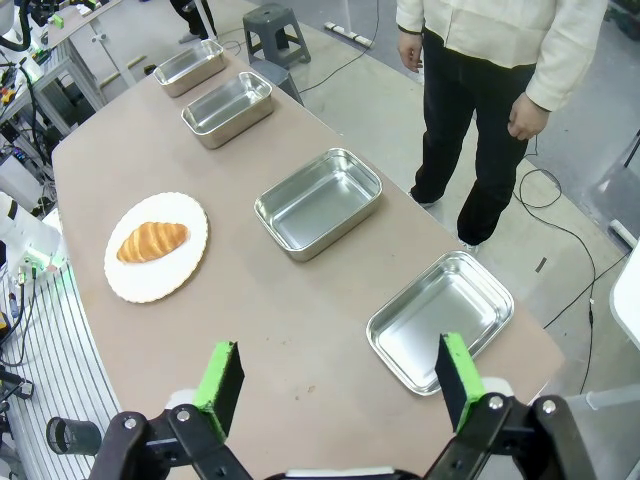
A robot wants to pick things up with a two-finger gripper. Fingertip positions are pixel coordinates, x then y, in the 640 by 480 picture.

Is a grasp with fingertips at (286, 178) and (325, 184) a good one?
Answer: Yes

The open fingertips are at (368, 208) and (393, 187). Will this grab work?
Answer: No

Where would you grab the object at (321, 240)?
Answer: [[338, 218], [357, 240]]

